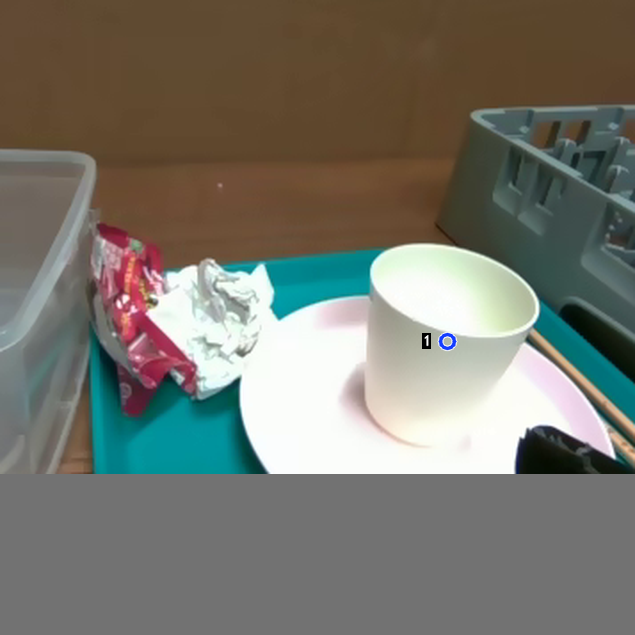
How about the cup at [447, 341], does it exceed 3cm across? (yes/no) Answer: yes
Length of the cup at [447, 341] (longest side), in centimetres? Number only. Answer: 9.5
